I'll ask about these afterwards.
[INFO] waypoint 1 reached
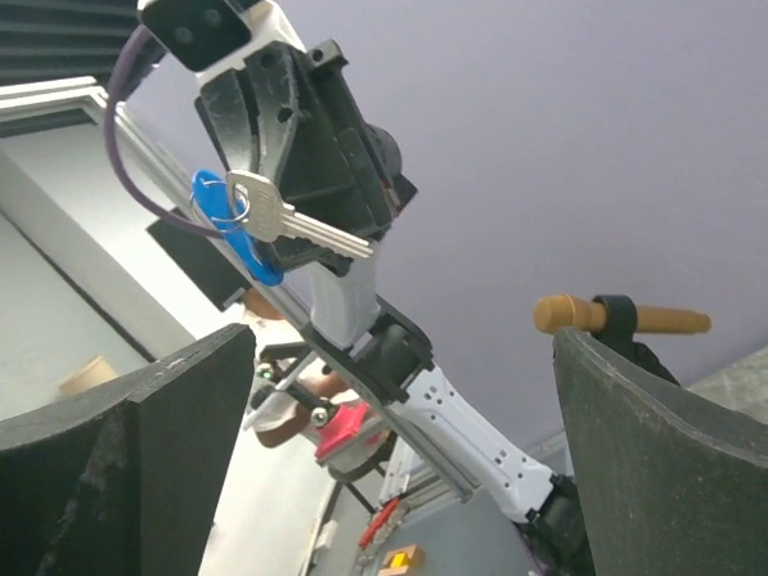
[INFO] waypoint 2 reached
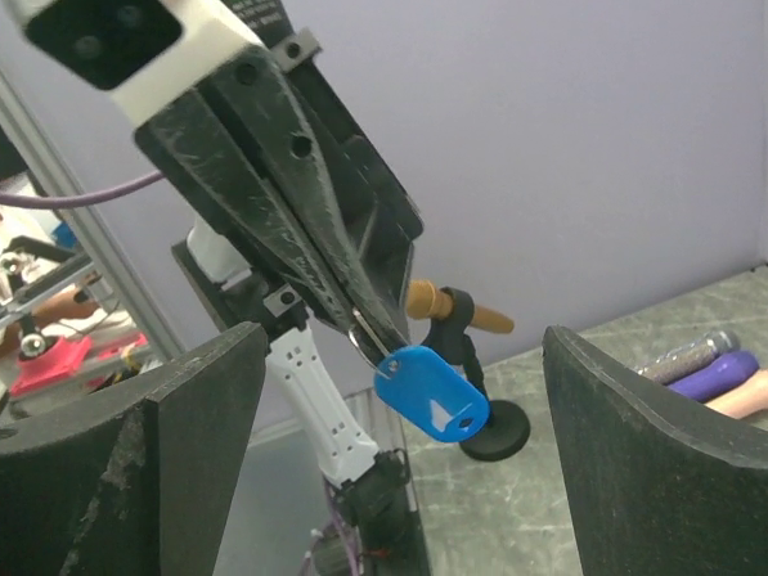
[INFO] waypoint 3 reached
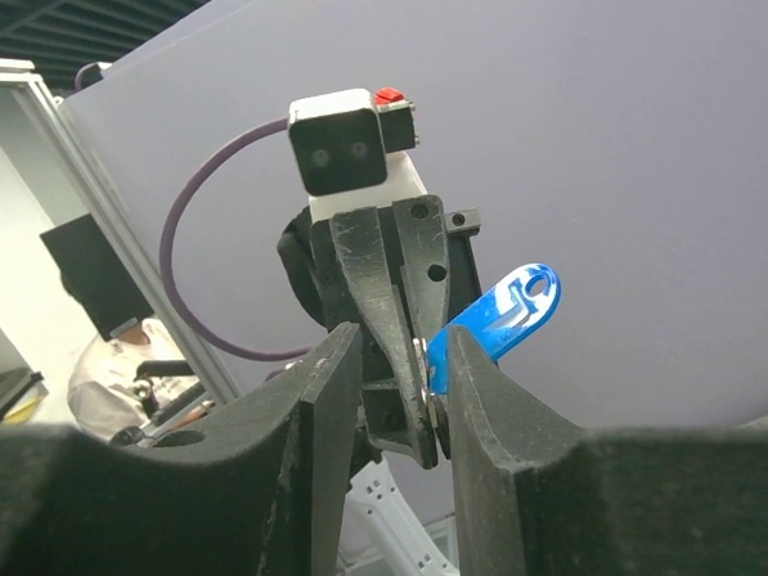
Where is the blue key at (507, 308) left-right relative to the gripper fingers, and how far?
Around 2.9 centimeters to the right.
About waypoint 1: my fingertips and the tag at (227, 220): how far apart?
roughly 7.8 centimeters
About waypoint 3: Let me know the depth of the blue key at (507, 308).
Roughly 15.7 centimeters from the viewpoint.
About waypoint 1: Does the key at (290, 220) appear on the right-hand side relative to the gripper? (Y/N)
N
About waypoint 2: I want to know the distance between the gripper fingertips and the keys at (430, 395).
Something like 2.9 centimeters.
